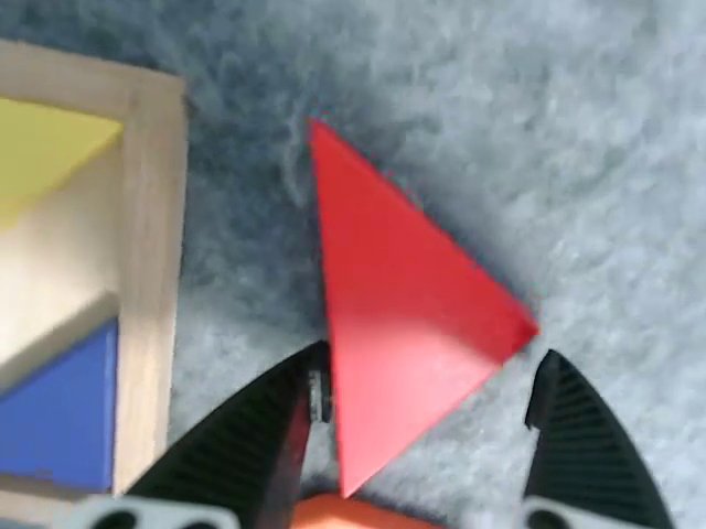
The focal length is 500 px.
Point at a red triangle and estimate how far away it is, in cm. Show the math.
Pixel: (403, 320)
Edge pixels: (326, 308), (507, 291)
Apparent span = sqrt((507 - 326)^2 + (308 - 291)^2) = 182 px
True span: about 3.9 cm
Distance from the camera = focal length * true span / apparent span = 500 * 3.9 / 182 = 10.7 cm
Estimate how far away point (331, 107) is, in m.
0.105
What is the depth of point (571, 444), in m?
0.089
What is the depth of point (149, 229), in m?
0.106
